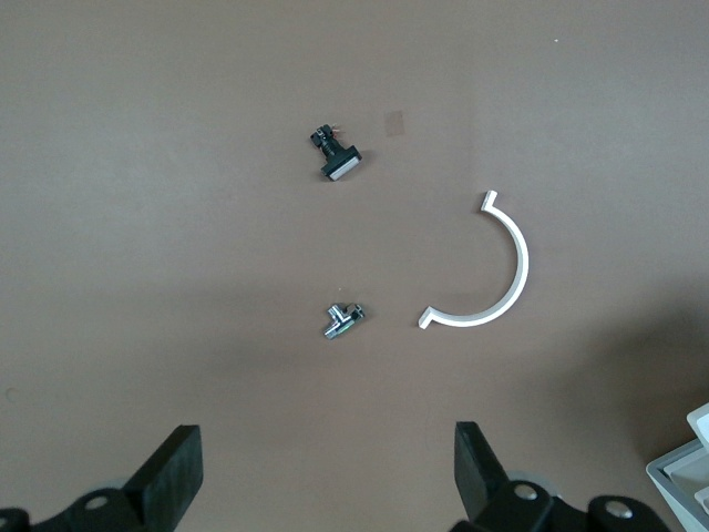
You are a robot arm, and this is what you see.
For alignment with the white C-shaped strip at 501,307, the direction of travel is right.
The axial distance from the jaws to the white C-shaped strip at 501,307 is 380mm.
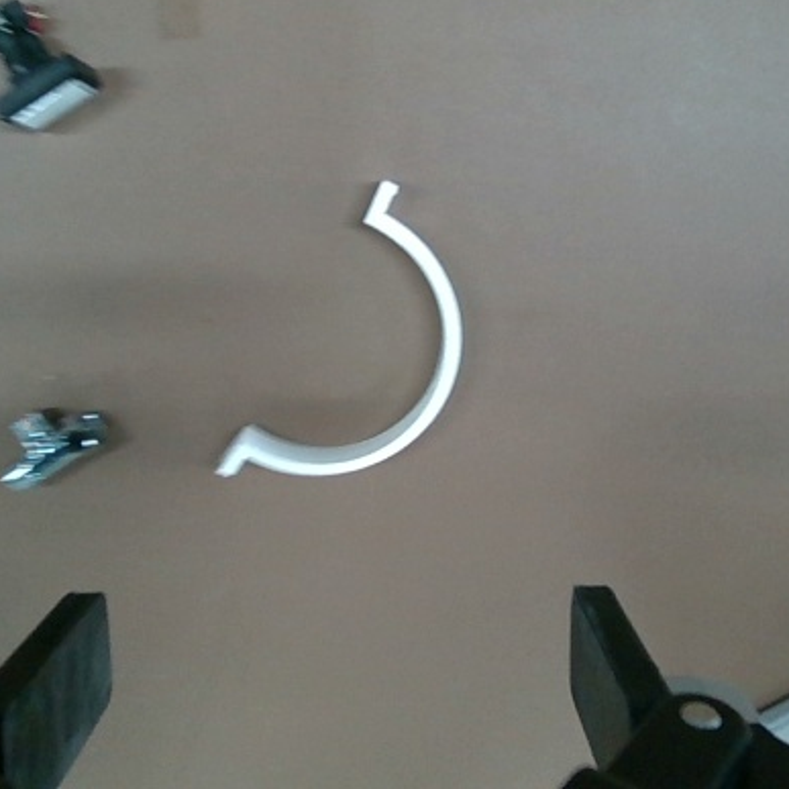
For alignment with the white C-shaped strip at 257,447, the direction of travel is left.
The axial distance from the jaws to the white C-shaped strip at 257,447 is 294mm.
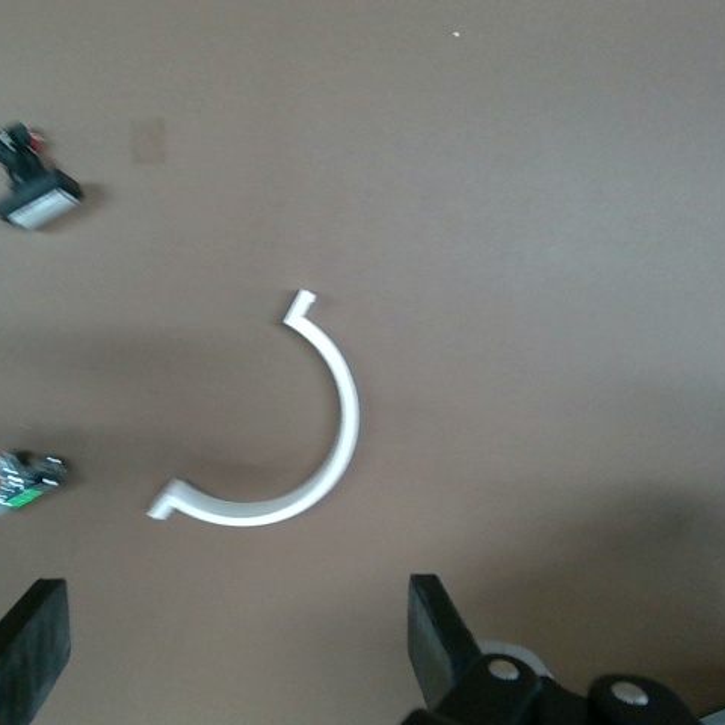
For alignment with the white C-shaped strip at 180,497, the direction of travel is left.
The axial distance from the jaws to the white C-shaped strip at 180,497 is 250mm.
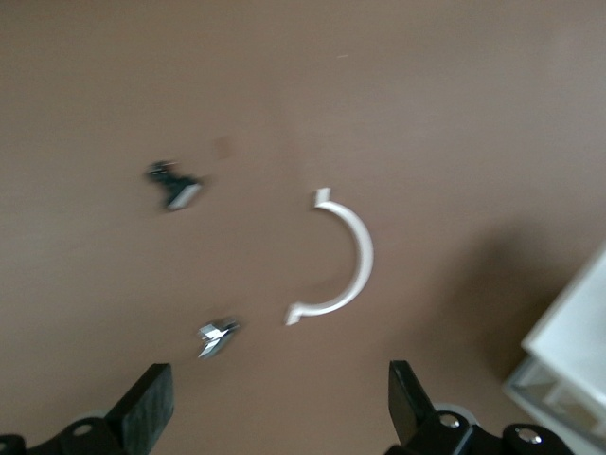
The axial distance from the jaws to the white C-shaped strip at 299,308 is 347mm.
